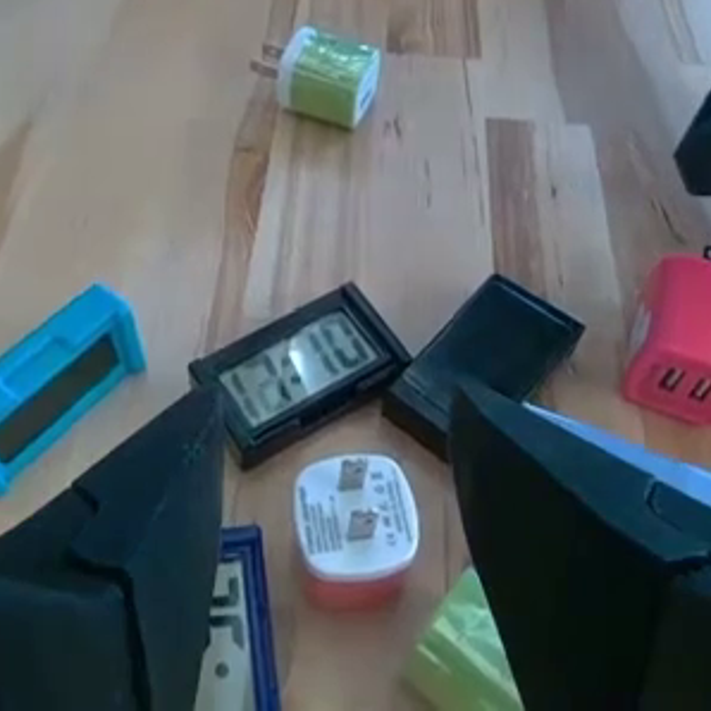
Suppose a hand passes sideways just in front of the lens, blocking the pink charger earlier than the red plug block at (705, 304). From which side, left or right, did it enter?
left

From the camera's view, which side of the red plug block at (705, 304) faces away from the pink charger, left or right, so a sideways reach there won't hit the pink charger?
right

